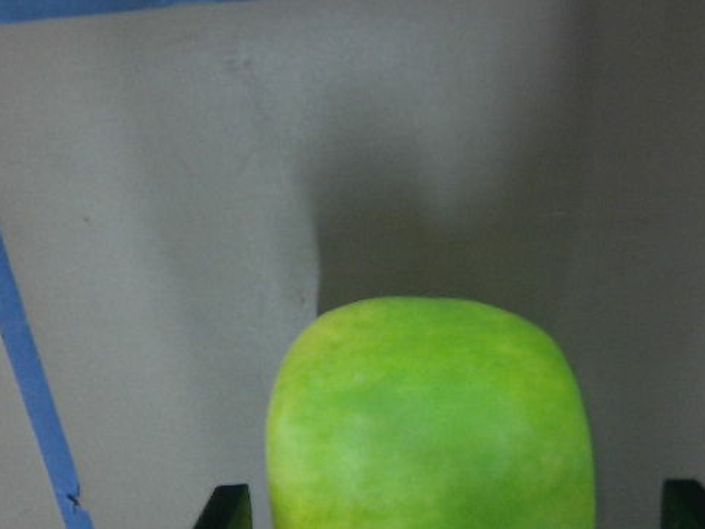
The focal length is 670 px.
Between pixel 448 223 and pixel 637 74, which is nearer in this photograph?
pixel 637 74

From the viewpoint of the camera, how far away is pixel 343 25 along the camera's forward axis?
0.532 ft

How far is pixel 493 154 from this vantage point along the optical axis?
6.68 inches

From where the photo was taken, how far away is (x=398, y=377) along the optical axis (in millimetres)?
136

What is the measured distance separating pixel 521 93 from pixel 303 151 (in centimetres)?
5.7

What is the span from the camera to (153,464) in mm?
225

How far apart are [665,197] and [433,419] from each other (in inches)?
3.47

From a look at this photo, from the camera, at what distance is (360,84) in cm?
16.7

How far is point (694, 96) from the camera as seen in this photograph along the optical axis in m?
0.157

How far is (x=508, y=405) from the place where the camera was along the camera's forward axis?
134 mm

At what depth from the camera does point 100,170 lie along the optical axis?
18.6 centimetres

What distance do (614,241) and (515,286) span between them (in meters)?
0.029

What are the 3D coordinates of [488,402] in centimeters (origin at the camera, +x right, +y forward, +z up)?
(2.7, 13.3, -2.7)

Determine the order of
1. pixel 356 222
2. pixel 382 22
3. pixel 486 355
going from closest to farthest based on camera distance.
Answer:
pixel 486 355, pixel 382 22, pixel 356 222

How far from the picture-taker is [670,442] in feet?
0.644

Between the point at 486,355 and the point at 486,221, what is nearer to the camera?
the point at 486,355

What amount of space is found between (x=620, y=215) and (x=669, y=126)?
0.082ft

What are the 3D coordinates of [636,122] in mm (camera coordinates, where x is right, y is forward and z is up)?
(70, 161, 35)

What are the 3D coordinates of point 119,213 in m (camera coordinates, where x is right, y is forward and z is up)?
(-0.064, 0.190, 0.014)

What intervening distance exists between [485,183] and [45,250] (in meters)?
0.125

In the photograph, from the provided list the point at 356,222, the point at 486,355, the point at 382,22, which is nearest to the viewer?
the point at 486,355

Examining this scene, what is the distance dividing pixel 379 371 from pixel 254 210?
0.221 feet

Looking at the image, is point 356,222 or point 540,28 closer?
point 540,28
